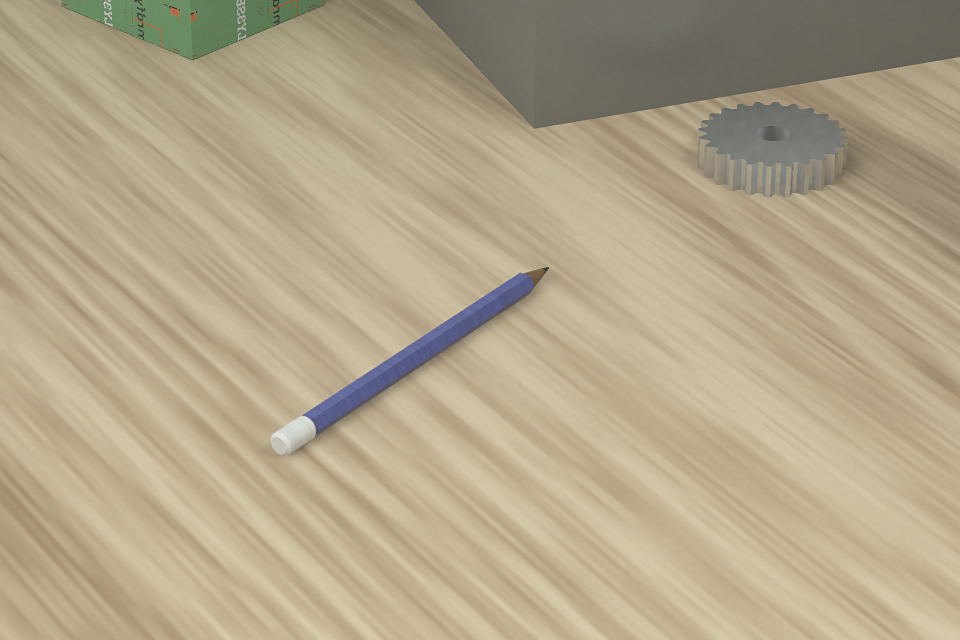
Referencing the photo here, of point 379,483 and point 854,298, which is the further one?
point 854,298

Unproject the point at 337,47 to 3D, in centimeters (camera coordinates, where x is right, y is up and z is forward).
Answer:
(-5.2, 9.9, 115.2)

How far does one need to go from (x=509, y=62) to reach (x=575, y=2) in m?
0.041

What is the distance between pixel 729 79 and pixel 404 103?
115 mm

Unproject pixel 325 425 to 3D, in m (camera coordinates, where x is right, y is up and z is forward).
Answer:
(-0.045, -0.030, 0.912)

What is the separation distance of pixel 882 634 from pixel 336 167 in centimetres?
31.4

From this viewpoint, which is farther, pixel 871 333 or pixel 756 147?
pixel 756 147

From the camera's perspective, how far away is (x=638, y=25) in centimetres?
108.9

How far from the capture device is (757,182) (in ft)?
3.441

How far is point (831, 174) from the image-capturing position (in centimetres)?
105.4

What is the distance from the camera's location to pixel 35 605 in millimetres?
838

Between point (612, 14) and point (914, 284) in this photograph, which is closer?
point (914, 284)

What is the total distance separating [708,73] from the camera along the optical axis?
43.66 inches

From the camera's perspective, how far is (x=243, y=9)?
3.776ft

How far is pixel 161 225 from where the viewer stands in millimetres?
1028

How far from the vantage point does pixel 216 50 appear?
1.149 meters

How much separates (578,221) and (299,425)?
165mm
